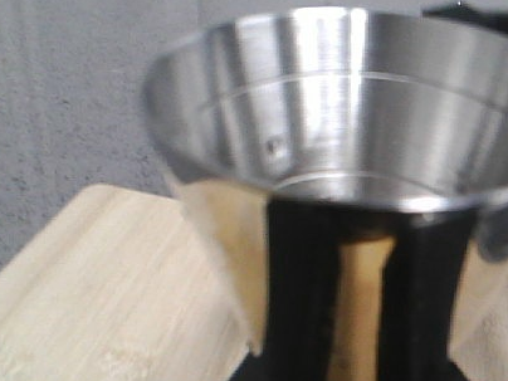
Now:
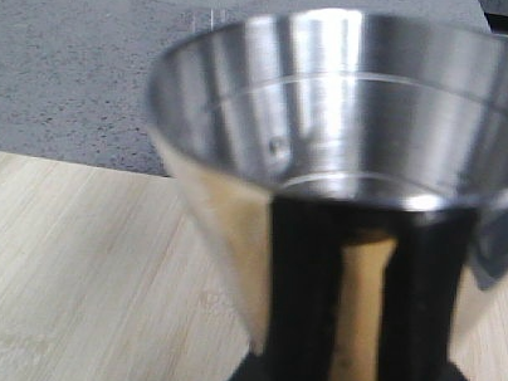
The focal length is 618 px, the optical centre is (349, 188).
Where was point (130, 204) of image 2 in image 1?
hidden
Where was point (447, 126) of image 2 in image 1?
moved
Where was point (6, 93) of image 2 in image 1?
[107, 132]
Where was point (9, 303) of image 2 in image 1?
[119, 321]
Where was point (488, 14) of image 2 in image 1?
out of view
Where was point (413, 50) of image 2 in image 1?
moved
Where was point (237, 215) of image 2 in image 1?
moved
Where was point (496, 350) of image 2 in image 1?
out of view
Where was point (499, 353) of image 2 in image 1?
out of view
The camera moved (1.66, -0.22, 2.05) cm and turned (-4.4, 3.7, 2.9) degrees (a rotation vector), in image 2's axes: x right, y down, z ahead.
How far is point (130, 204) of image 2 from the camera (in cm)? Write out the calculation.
Same point in image 1: hidden, so can't triangulate
Depth by eye ≈ 27.0 cm
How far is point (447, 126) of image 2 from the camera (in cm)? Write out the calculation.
Same point in image 1: it moved, so can't triangulate
Depth by eye ≈ 12.0 cm
